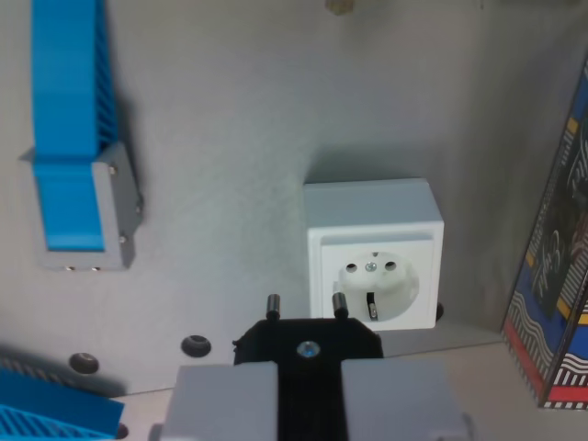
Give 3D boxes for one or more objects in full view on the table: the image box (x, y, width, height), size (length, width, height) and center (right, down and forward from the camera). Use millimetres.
1. white power socket: [304, 179, 140, 152]; [60, 60, 50]; [37, 15, 277] mm
2. gray bracket: [19, 142, 123, 129]; [56, 41, 41]; [-97, -11, 267] mm

